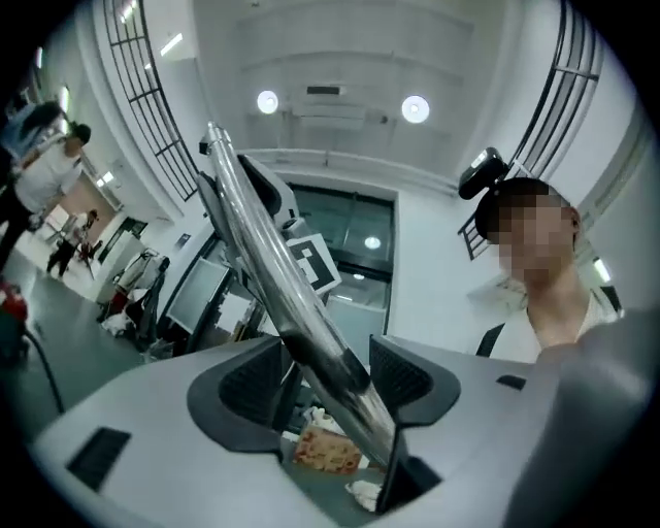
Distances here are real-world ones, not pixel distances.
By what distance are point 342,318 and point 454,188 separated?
4061 millimetres

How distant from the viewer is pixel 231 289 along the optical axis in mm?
2356

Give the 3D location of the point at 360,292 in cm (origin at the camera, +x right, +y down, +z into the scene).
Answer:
(50.4, 50.1, 241.5)

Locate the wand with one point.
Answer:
(300,310)

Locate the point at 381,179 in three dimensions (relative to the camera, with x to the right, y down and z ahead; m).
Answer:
(1.279, -1.972, 3.465)

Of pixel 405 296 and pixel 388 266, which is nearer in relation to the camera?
pixel 405 296

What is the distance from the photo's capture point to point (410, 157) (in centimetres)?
336.6

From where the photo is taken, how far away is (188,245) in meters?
2.421

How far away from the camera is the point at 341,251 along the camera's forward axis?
2.647 metres

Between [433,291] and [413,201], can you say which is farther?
[413,201]

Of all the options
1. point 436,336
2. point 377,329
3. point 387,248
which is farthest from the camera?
point 387,248

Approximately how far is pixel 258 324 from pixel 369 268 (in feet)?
6.287

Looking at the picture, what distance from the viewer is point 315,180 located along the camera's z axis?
367.9 centimetres

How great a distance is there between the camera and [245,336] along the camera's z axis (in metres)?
1.948

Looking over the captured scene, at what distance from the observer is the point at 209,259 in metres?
2.785

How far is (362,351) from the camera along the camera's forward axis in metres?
1.945

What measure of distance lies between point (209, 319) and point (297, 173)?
3.657m

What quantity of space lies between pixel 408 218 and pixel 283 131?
3.814 m
